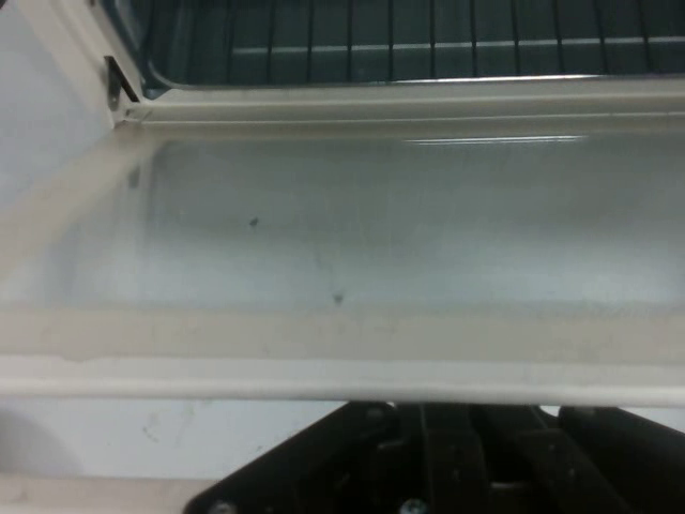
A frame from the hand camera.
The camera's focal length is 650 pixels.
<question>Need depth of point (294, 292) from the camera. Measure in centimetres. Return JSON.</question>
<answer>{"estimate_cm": 36.5}</answer>
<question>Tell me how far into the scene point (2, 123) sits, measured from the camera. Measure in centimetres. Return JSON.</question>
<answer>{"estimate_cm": 42.7}</answer>
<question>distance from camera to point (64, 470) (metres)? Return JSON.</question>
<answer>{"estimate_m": 0.342}</answer>
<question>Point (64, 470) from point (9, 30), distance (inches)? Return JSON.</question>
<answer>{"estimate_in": 12.1}</answer>
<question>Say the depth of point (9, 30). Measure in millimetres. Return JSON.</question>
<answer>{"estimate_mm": 457}</answer>
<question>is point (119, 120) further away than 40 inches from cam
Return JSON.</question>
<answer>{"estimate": false}</answer>
